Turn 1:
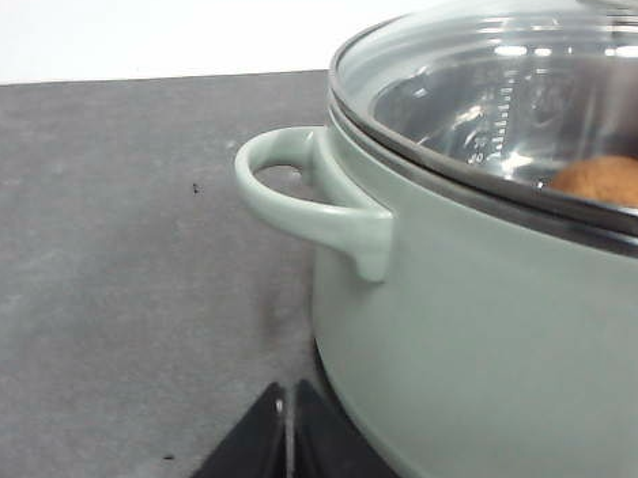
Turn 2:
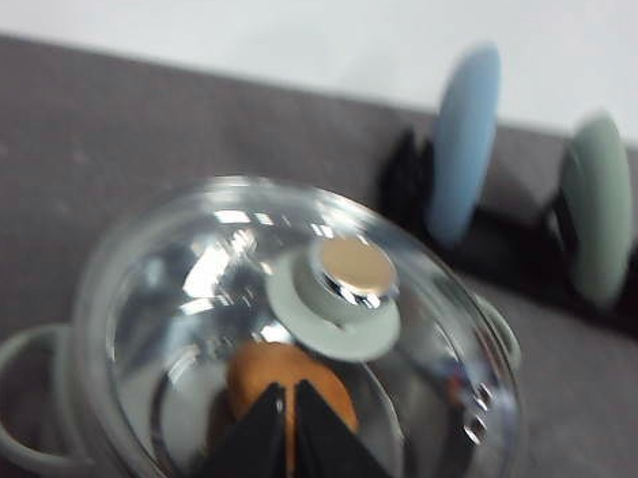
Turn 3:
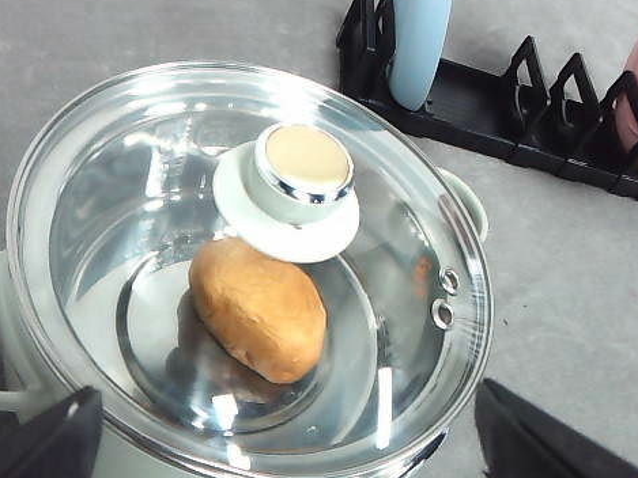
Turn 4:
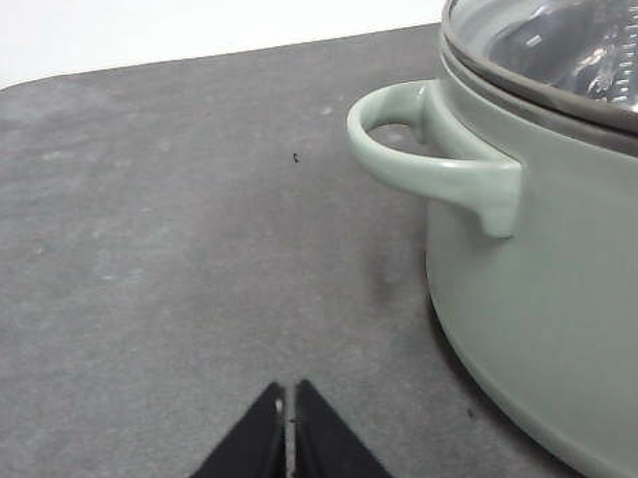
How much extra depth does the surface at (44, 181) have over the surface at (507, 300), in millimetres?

296

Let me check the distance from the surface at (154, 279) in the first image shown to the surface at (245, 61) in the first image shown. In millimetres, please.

431

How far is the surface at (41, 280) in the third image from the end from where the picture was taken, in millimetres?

463

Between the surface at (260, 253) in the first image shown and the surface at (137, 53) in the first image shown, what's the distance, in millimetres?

420

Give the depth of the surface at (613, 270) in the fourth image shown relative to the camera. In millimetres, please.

162

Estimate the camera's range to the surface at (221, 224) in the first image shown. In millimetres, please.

428

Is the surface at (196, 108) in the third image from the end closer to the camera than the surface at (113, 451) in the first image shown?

Nope

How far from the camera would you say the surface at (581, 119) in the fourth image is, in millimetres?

156

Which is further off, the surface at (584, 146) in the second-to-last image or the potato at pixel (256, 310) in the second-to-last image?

surface at (584, 146) in the second-to-last image

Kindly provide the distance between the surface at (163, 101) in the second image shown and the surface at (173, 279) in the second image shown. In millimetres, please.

380

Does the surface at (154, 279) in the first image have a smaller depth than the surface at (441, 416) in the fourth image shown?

Nope

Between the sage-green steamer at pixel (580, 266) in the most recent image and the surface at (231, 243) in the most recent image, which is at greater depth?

surface at (231, 243) in the most recent image

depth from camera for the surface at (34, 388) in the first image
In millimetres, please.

294

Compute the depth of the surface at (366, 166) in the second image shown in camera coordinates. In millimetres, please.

756

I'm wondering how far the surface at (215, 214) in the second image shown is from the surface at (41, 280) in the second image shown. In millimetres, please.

174

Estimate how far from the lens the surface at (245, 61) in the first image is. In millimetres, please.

734

